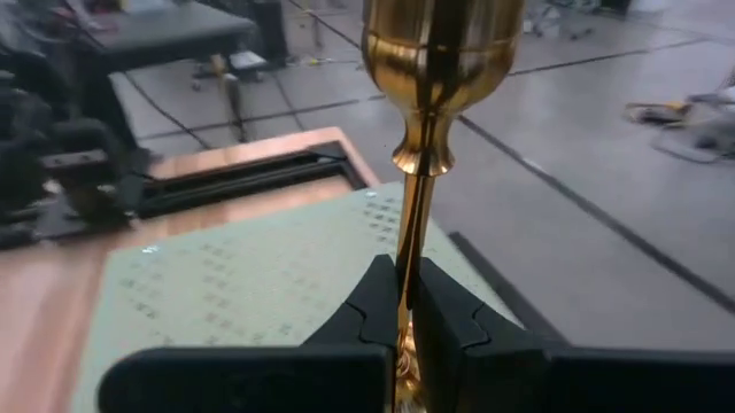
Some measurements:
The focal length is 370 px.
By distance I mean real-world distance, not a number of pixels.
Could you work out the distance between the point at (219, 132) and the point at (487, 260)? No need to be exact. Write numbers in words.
Seven feet.
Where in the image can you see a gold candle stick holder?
(431, 69)
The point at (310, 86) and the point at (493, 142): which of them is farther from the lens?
The point at (310, 86).
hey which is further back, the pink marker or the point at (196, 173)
Can't see any pink marker.
